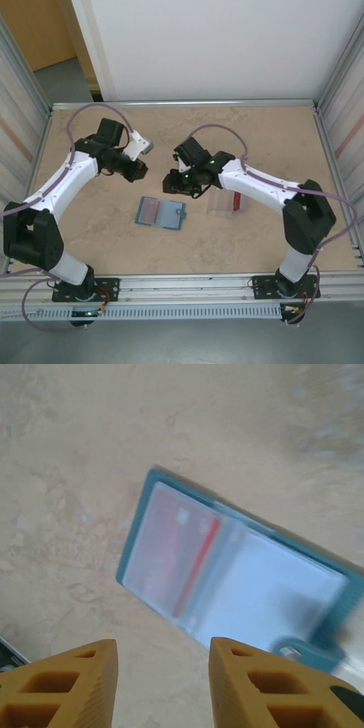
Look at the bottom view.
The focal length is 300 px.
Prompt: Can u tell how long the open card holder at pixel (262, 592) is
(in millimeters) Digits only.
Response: 161

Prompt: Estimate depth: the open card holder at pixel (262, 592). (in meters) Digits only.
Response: 0.190

